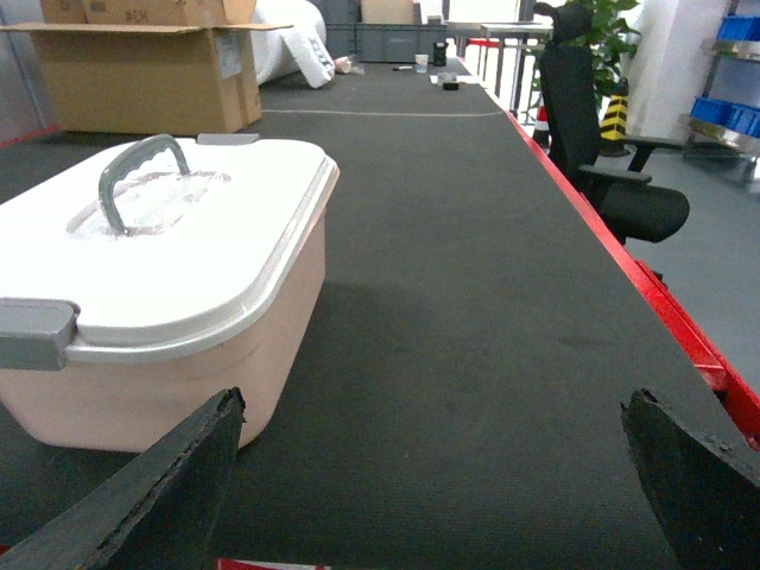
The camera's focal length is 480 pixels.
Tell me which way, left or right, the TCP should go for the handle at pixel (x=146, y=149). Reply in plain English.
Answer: To line up with the handle at pixel (x=146, y=149), the gripper must shift left.
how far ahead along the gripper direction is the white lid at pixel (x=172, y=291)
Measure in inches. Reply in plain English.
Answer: Along where the gripper points, the separation between its tips and the white lid at pixel (x=172, y=291) is 5.9 in.
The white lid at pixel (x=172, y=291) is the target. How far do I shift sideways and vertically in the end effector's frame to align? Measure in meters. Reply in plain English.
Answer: The alignment correction needed for the white lid at pixel (x=172, y=291) in the gripper's own frame is 0.132 m to the left and 0.060 m down.
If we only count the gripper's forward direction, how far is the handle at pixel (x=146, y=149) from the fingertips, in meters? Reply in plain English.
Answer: The forward distance from the fingertips along the gripper's pointing direction to the handle at pixel (x=146, y=149) is 0.287 m.
